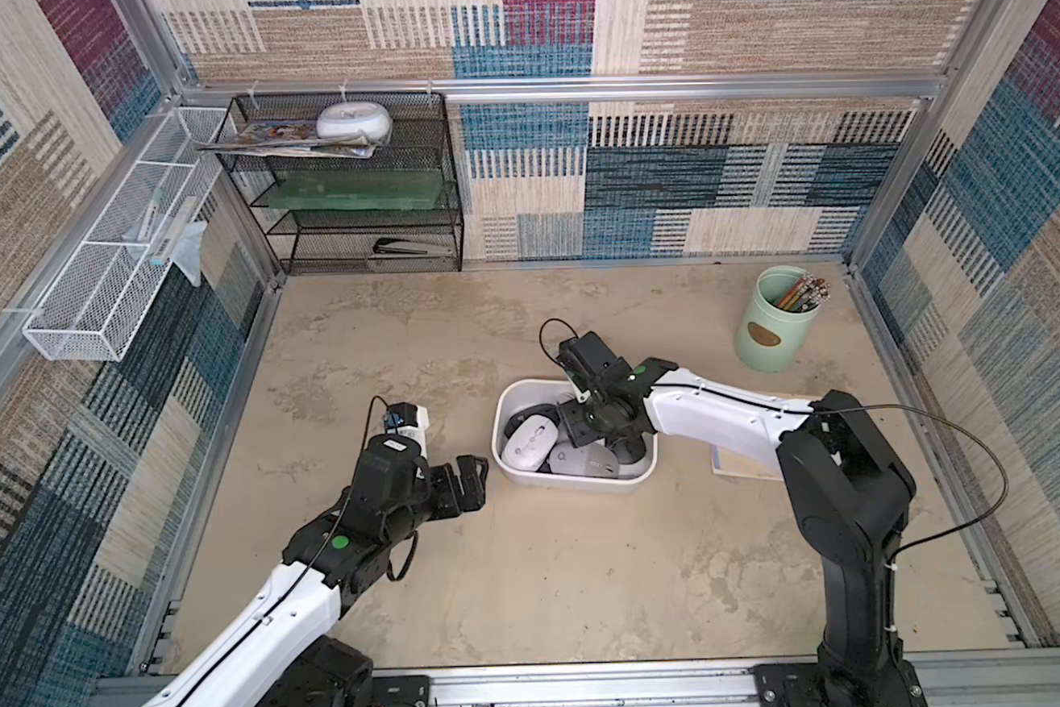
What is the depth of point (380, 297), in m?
1.180
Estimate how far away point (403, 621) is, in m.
0.820
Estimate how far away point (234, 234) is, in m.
1.142
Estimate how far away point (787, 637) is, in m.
0.807
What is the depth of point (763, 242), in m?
1.246
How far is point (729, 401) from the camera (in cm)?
60.0
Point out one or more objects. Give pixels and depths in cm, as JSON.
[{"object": "black wire shelf rack", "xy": [318, 222], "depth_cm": 117.1}, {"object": "black stapler bottom shelf", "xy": [405, 247], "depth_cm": 110.5}, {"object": "bundle of pencils", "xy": [808, 293], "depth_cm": 93.9}]
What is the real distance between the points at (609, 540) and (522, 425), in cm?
20.9
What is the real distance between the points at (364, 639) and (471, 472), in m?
0.287
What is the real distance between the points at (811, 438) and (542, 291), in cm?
70.7
